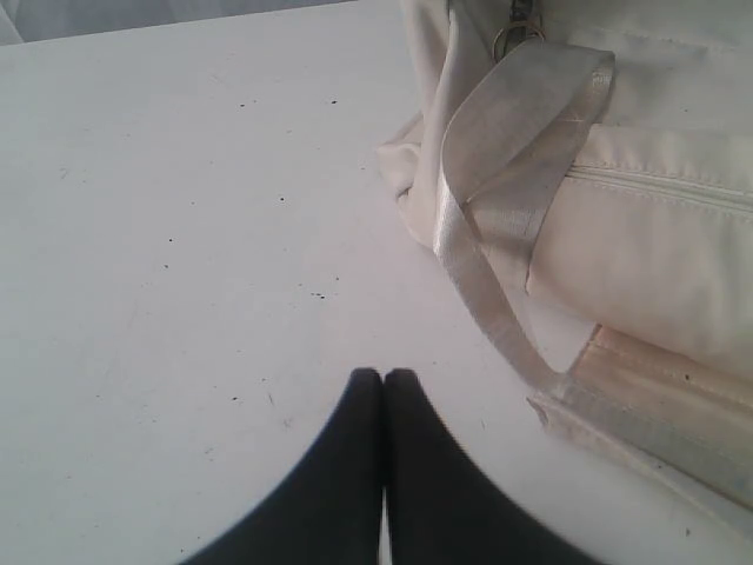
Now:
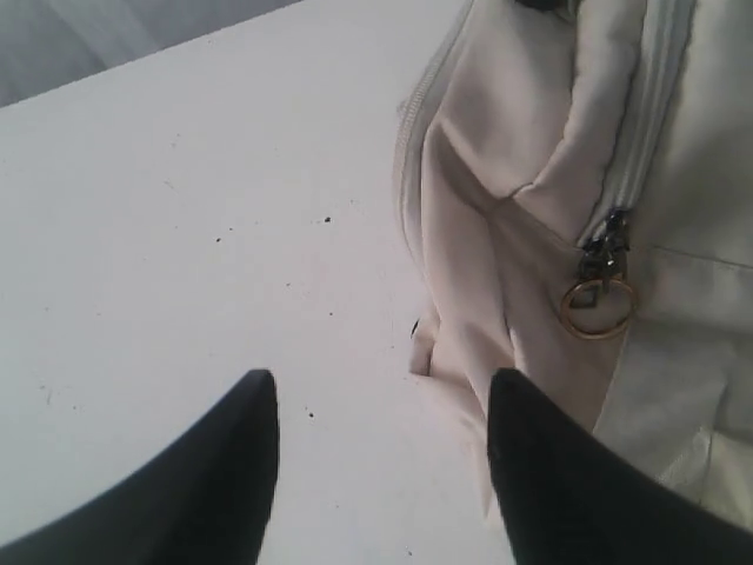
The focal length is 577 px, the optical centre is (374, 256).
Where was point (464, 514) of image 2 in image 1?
[391, 259]
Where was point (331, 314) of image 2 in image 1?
[317, 150]
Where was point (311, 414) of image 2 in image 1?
[282, 199]
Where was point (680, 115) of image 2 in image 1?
out of view
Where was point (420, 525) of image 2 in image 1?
[352, 264]
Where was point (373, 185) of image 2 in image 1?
[376, 89]
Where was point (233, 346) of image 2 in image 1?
[228, 160]
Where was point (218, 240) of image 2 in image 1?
[238, 107]
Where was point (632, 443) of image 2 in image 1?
[530, 94]
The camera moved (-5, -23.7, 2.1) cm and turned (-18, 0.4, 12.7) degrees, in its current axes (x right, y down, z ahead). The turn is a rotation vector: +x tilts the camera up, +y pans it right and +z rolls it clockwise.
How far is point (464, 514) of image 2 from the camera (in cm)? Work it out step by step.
Match in image 1: (391, 259)
Lens distortion: small
Corrected for the turn = (391, 259) rotated by (18, -0.4, -12.7) degrees = (367, 70)
Disparity in y = 70 - 514 = -444 px
Pixels from centre = 70 - 256 = -186 px
Depth = (focal length * move down - pixels from centre * move ahead) / disparity = (577 * (-23.7) - (-186) * 2.1) / (-444) = (-13674.9 - (-390.6)) / (-444) = -13284.3 / (-444) = 29.9 cm
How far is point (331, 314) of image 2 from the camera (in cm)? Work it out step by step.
Match in image 1: (317, 150)
Lens distortion: small
Corrected for the turn = (317, 150) rotated by (18, -0.4, -12.7) degrees = (260, -36)
Disparity in y = -36 - 314 = -350 px
Pixels from centre = -36 - 256 = -292 px
Depth = (focal length * move down - pixels from centre * move ahead) / disparity = (577 * (-23.7) - (-292) * 2.1) / (-350) = (-13674.9 - (-613.2)) / (-350) = -13061.7 / (-350) = 37.3 cm
